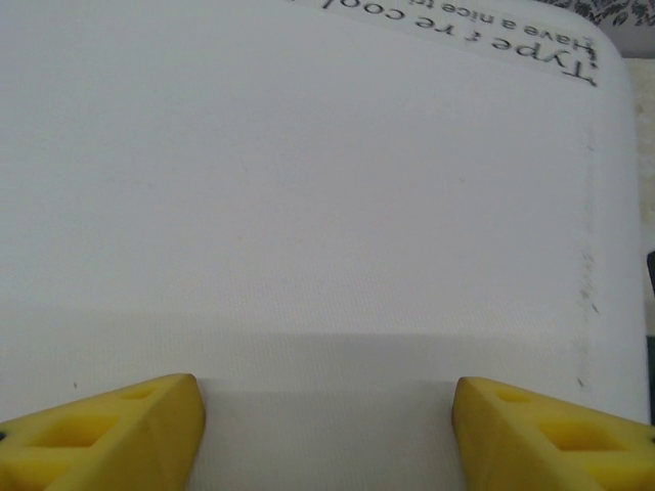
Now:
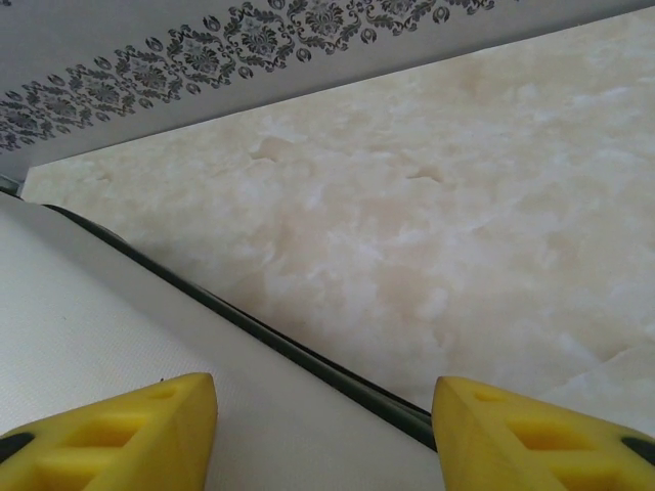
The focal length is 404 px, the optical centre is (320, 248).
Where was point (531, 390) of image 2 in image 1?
[504, 265]
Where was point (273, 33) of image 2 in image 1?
out of view
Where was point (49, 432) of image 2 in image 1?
on the gripper
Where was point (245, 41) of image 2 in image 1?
out of view
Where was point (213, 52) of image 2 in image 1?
out of view
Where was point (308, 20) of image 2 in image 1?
out of view
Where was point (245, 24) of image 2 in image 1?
out of view
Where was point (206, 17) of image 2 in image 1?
out of view
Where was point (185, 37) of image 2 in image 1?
out of view
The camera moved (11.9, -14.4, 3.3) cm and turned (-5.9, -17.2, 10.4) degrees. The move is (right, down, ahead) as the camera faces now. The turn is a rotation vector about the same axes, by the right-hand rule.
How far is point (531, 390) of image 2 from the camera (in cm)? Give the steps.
Match in image 1: (504, 265)
Lens distortion: small
Without the rotation = (504, 265) rotated by (5.9, 17.2, -10.4) degrees = (677, 169)
Shift in y = 169 - 390 = -221 px
Pixels from centre = 169 - 248 = -79 px
Depth = (focal length × move down - pixels from centre × move ahead) / shift = (404 × (-14.4) - (-79) × 3.3) / (-221) = (-5817.6 - (-260.7)) / (-221) = -5556.9 / (-221) = 25.1 cm
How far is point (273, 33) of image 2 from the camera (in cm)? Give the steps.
Match in image 1: out of view, so can't triangulate
Depth by eye ≈ 33.9 cm
